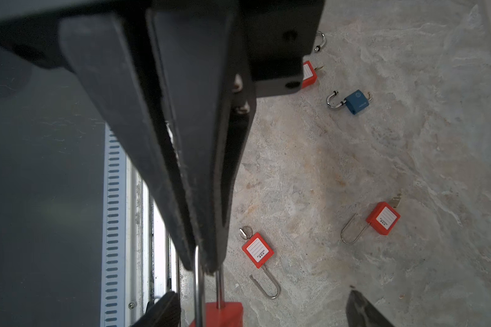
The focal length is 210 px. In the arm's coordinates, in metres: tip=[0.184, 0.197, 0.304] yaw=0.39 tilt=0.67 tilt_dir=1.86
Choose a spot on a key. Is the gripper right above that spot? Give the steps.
Key: pixel (245, 232)
Spot straight below the gripper: (242, 249)
Offset right in the image ≈ 0.006 m
Offset up in the image ≈ 0.027 m
Image right, in the arm's axes = (cos(yaw), sin(yaw)) = (cos(0.39), sin(0.39)) = (0.925, 0.380)
Image up, in the arm's axes = (-sin(yaw), cos(yaw)) = (-0.380, 0.925)
Move = offset right × image right + offset up × image up = 0.006 × (0.925, 0.380) + 0.027 × (-0.380, 0.925) = (-0.005, 0.027) m
New position = tip + move = (0.184, 0.197) + (-0.005, 0.027) = (0.179, 0.224) m
Distance to move = √((-0.005)² + 0.027²) = 0.027 m
Lined up (within 0.02 m)? 0.027 ≥ 0.02, so no
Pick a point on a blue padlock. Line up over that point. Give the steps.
Blue padlock: pixel (357, 101)
Spot straight below the gripper: (242, 249)
Offset right in the image ≈ 0.231 m
Offset up in the image ≈ 0.268 m
Image right, in the arm's axes = (cos(yaw), sin(yaw)) = (cos(0.39), sin(0.39)) = (0.925, 0.380)
Image up, in the arm's axes = (-sin(yaw), cos(yaw)) = (-0.380, 0.925)
Move = offset right × image right + offset up × image up = 0.231 × (0.925, 0.380) + 0.268 × (-0.380, 0.925) = (0.112, 0.336) m
New position = tip + move = (0.184, 0.197) + (0.112, 0.336) = (0.296, 0.533) m
Distance to move = √(0.112² + 0.336²) = 0.354 m
Lined up before moving (within 0.02 m)? 0.354 ≥ 0.02, so no
